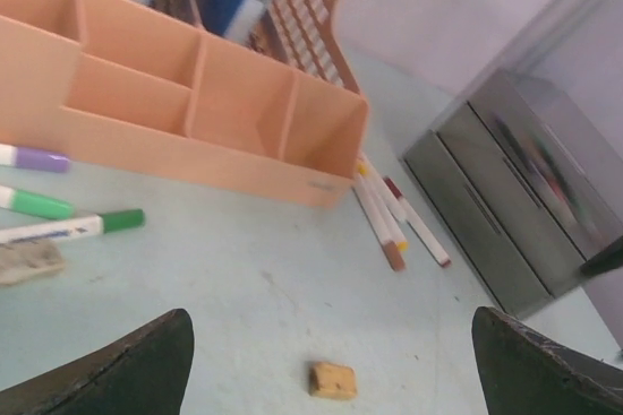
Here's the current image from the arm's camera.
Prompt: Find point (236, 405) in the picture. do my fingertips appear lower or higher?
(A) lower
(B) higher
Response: (B) higher

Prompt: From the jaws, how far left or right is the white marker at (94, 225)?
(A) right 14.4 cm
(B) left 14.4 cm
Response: (B) left 14.4 cm

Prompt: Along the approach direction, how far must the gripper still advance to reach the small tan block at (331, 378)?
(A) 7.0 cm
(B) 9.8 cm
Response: (A) 7.0 cm

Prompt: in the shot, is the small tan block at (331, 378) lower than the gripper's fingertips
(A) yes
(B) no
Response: (A) yes

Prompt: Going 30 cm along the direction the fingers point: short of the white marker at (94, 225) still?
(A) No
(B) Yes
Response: (A) No

